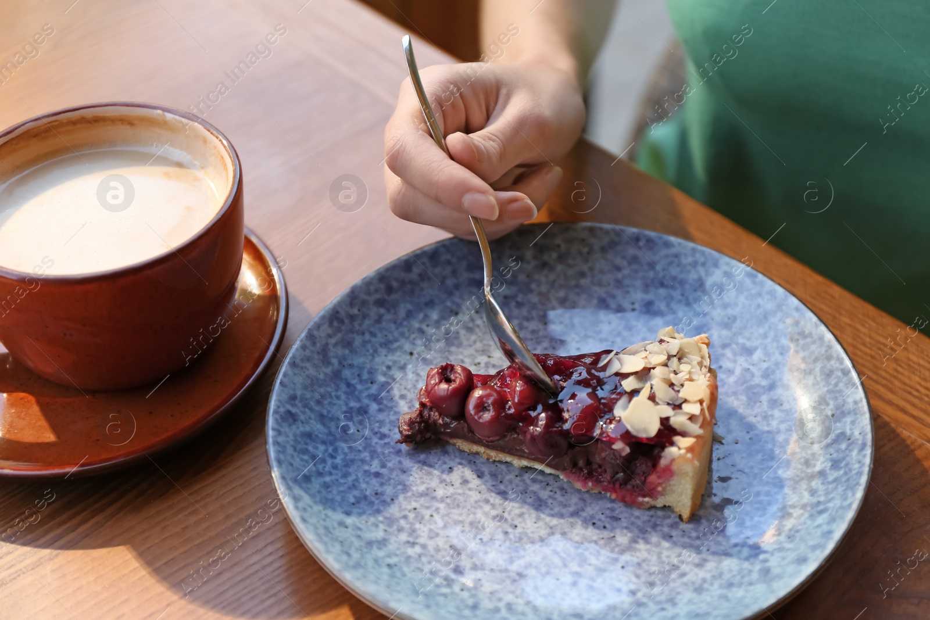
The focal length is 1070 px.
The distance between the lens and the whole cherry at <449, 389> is 16.1 inches.
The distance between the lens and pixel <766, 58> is 21.0 inches.
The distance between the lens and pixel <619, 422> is 15.6 inches.
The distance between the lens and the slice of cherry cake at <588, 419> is 15.8 inches.
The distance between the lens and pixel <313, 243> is 19.4 inches.
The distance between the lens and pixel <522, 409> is 16.0 inches.
